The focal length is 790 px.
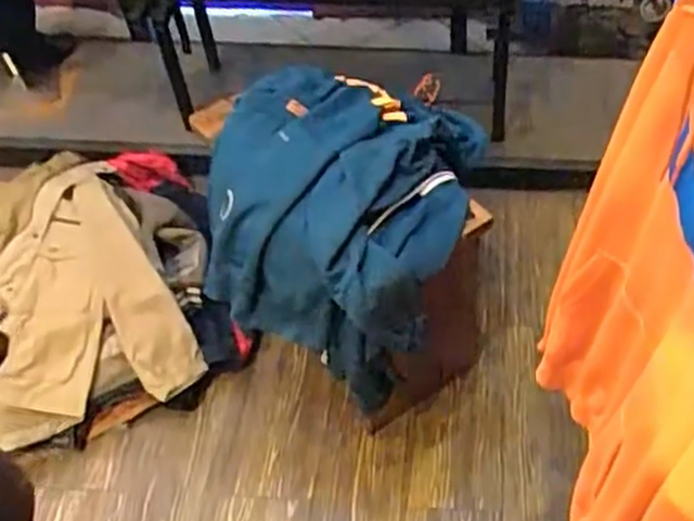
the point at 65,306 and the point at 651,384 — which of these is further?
the point at 65,306

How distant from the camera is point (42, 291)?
70.83 inches

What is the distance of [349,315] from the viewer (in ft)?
4.25

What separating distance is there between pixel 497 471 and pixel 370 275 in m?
0.50

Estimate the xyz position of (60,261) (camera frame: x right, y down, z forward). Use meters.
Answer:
(-0.593, 0.005, 1.786)

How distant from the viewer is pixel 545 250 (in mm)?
1965

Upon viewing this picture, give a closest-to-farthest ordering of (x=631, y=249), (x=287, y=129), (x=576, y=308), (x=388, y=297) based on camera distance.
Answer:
(x=631, y=249) → (x=576, y=308) → (x=388, y=297) → (x=287, y=129)

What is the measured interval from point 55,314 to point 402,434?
0.76 meters

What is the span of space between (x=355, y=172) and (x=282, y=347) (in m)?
0.50

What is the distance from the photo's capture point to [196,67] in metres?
2.33

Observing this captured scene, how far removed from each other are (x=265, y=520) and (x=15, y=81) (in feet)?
5.22

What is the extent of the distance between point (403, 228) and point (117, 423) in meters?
0.78

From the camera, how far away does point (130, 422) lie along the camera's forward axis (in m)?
1.69

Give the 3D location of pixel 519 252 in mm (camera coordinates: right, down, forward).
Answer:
(447, -19, 1989)

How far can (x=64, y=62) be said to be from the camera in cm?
251.3

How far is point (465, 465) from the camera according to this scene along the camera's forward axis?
61.54 inches

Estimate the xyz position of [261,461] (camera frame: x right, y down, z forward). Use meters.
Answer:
(-0.164, 0.409, 1.633)

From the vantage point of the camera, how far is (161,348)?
1.68 metres

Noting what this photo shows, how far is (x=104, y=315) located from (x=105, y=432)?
0.797 feet

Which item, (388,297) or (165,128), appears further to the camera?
(165,128)

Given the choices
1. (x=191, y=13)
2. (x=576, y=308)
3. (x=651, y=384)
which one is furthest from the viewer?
(x=191, y=13)

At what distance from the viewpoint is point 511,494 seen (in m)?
1.49

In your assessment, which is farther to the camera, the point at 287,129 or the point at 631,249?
the point at 287,129
